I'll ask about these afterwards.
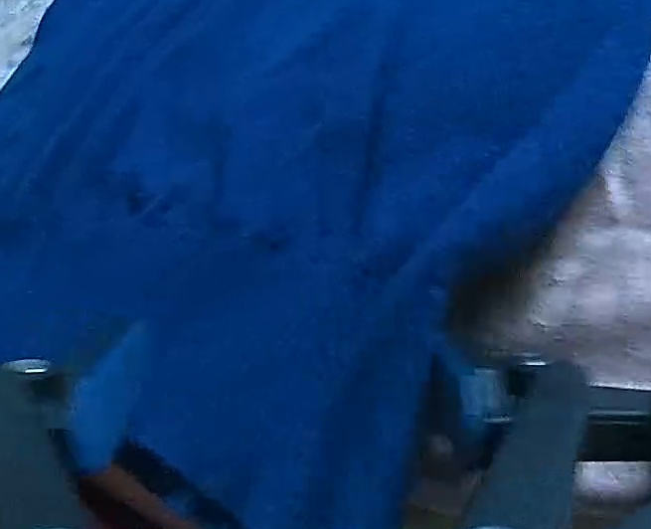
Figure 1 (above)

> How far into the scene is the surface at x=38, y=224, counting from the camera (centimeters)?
29.5 cm
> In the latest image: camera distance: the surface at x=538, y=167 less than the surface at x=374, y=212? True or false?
true
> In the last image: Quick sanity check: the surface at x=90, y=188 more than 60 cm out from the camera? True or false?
false
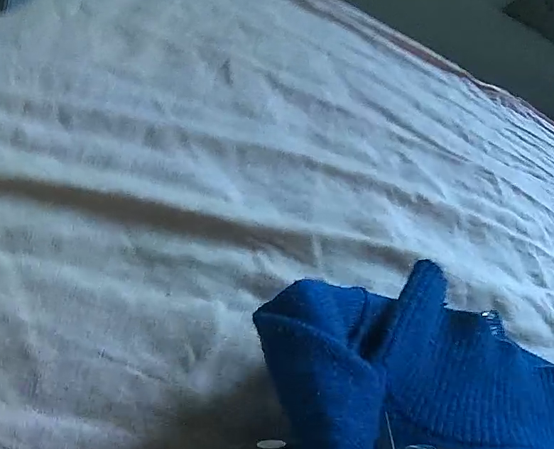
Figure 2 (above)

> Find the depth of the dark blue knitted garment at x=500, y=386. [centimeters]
18.2 cm
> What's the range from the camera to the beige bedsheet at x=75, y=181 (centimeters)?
20.4 cm
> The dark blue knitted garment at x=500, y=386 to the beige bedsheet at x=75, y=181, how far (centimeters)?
18.6 cm
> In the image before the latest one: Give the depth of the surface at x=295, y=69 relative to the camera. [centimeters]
24.3 cm
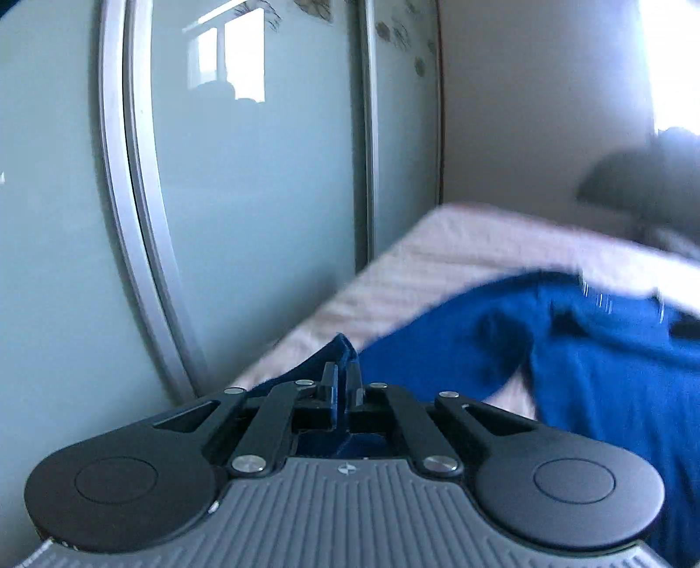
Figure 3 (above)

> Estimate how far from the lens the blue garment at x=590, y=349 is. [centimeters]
29.9 cm
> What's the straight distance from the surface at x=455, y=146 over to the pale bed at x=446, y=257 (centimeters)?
126.3 cm
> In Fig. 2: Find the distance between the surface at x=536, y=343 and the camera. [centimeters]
23.8 cm
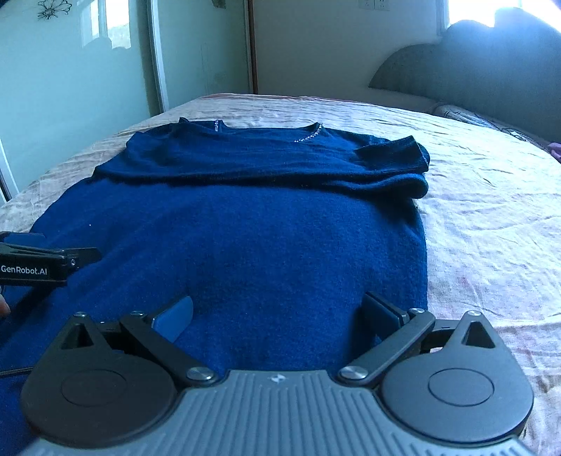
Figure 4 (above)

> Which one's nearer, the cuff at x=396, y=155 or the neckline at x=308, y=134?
the cuff
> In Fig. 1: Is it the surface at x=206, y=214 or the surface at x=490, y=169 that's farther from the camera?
the surface at x=206, y=214
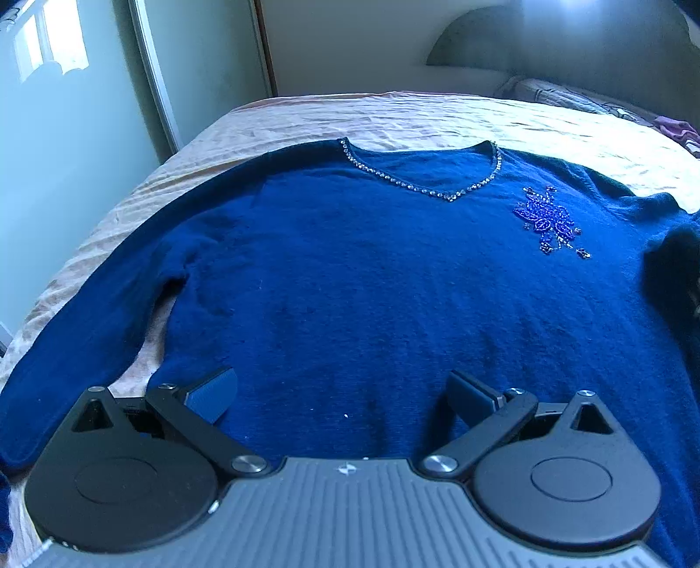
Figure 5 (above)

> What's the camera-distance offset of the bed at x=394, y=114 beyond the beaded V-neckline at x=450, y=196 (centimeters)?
21.2 cm
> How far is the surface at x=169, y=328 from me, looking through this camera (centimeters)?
18.9 cm
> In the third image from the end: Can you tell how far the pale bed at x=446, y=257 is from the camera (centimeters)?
53.8 cm
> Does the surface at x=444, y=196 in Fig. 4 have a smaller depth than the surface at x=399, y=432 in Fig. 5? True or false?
false
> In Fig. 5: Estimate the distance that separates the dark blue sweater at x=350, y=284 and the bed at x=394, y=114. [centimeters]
41.5 cm
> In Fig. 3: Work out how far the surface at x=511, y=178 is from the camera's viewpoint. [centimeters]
143.2 cm
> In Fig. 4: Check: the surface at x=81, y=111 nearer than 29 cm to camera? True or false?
false
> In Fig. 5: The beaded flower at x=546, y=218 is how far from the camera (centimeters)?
24.7 cm
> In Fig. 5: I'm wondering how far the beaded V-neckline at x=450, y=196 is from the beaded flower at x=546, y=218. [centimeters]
9.2 cm
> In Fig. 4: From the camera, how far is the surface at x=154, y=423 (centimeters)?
3.7 cm
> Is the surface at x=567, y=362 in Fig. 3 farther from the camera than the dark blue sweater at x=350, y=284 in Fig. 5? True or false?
true
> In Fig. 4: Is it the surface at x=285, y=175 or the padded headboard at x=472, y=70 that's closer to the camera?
the surface at x=285, y=175
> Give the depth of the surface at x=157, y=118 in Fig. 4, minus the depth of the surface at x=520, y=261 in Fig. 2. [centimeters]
33.2 cm
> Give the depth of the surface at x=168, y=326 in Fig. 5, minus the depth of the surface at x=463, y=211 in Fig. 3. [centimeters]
-61.2 cm
